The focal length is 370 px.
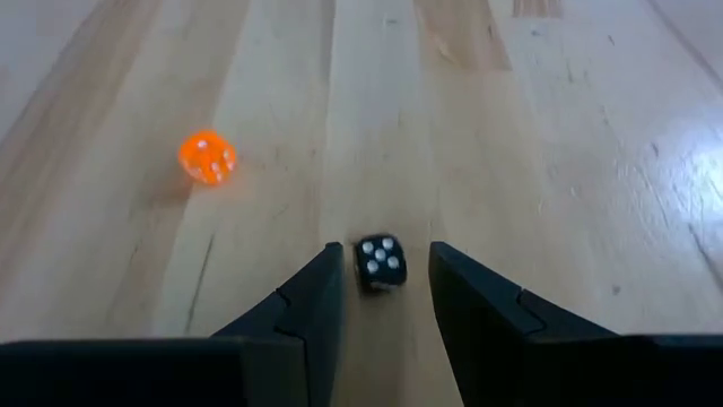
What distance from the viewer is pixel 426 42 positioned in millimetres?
186

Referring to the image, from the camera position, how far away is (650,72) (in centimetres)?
17.9

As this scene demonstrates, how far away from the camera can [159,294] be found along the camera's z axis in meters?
0.111

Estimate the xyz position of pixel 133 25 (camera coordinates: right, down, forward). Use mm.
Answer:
(-115, -89, 185)

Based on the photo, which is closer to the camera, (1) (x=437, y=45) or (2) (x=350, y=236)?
(2) (x=350, y=236)

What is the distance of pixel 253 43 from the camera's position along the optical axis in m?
0.180

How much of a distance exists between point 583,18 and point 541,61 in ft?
0.175

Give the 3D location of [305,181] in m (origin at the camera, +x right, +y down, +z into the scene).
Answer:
(-0.020, -0.007, 0.136)

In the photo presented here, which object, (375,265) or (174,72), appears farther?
(174,72)

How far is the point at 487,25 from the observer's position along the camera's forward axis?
0.196 metres

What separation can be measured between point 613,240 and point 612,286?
0.059ft

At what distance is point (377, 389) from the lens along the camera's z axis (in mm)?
99

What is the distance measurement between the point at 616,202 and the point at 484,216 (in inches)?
2.04

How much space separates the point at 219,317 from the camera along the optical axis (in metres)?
0.108

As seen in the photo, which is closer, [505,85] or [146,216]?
[146,216]

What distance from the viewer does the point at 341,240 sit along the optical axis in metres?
0.123

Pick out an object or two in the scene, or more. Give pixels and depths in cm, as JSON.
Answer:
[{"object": "tiny orange die", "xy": [208, 157], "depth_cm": 12.6}]
